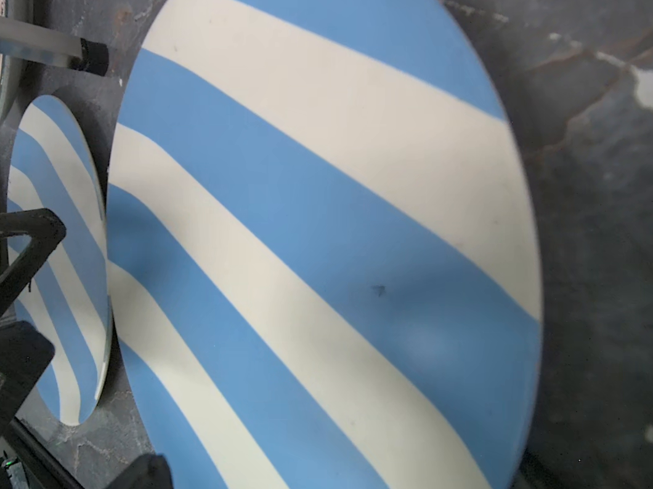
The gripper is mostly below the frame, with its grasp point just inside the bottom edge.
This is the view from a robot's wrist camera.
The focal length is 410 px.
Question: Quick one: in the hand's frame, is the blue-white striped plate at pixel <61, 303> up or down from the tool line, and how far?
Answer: 0.081 m down

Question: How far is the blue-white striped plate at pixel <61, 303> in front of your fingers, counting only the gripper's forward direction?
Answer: about 0.177 m

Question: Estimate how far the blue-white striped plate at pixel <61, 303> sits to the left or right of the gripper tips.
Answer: 0.186 m left

